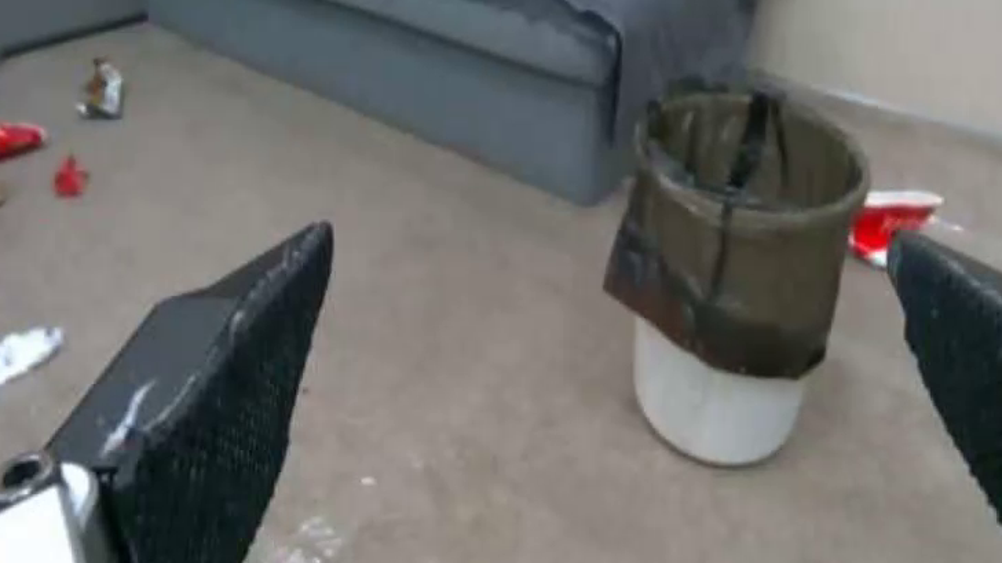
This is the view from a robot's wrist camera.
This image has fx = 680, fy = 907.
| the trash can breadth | 0.224 meters |
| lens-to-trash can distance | 0.620 meters |
